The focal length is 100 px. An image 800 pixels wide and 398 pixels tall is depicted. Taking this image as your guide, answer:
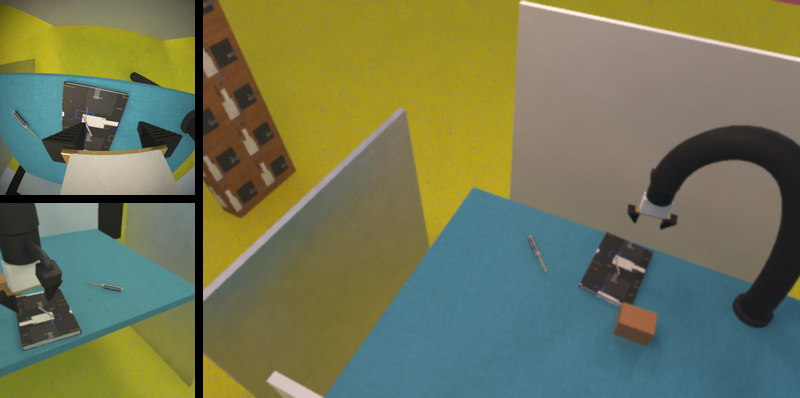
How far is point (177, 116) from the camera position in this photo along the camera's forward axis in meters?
0.23

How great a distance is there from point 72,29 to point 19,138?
0.94 m

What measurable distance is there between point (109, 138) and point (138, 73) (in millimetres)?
837

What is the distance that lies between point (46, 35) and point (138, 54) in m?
0.94

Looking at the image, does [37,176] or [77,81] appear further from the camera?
[37,176]

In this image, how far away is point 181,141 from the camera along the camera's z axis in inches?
11.15

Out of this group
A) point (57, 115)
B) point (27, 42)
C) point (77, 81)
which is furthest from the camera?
point (27, 42)

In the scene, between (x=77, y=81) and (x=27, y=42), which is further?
(x=27, y=42)

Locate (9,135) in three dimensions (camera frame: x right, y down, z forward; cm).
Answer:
(-41.6, 17.7, 32.2)

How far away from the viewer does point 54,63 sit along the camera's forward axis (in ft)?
3.02

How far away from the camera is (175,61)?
82.2cm

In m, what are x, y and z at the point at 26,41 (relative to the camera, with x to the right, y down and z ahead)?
(-0.823, -0.626, 0.823)

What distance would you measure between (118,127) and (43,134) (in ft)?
0.80

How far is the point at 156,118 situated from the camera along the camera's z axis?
0.24 meters

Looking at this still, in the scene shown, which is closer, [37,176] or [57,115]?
[57,115]

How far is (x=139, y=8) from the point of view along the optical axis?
1.086ft

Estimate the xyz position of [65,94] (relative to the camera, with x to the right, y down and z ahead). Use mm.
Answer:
(-69, -7, 209)

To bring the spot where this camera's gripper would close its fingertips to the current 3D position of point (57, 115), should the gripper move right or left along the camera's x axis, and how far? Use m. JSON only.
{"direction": "left", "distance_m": 0.124}

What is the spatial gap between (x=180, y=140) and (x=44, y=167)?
657 millimetres

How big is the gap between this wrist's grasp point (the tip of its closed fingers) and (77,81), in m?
0.14

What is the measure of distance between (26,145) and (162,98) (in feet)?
1.74

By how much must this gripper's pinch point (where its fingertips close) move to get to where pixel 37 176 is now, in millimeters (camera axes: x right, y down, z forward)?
(-486, 554, 385)

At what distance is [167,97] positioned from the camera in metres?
0.21

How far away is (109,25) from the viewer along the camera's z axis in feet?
2.33

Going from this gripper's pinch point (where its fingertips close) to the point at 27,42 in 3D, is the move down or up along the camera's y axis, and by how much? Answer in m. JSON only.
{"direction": "up", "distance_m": 0.641}

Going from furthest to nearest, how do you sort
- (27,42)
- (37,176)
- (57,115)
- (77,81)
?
(27,42)
(37,176)
(57,115)
(77,81)

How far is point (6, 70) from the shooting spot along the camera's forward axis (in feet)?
1.78
